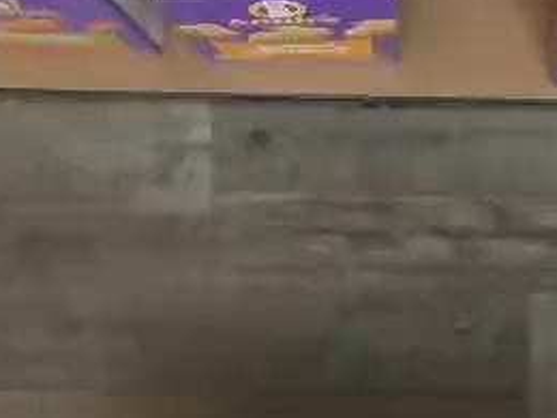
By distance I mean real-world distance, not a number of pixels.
Between the spot at pixel (358,386) and the spot at pixel (48,391), the distance is 23.9 centimetres.
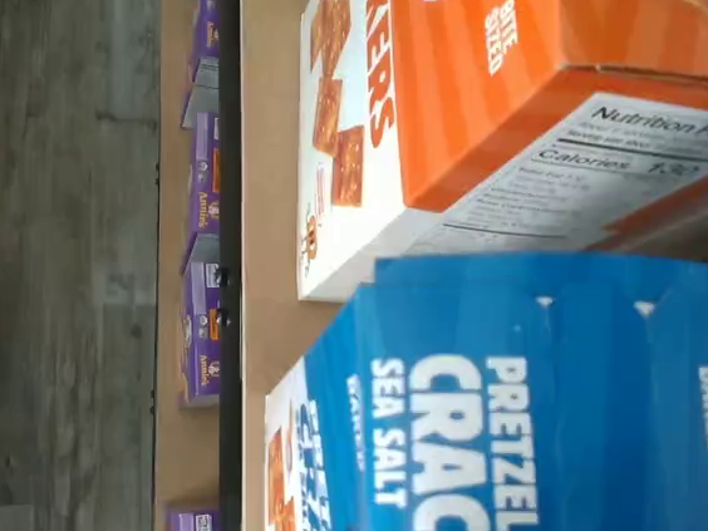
Between the spot at pixel (1,9) and the spot at pixel (152,458), the distance is 65.2 centimetres.
